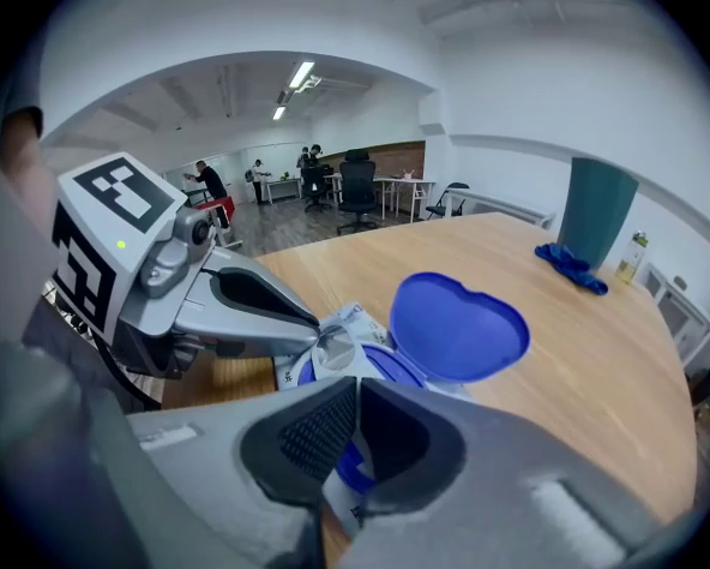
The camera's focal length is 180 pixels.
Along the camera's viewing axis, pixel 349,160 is 7.4 ft out.
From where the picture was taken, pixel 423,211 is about 9.2 ft away.
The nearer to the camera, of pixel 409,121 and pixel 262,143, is pixel 409,121.
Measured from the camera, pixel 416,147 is 8.3 ft away.
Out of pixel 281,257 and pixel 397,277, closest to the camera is pixel 397,277.
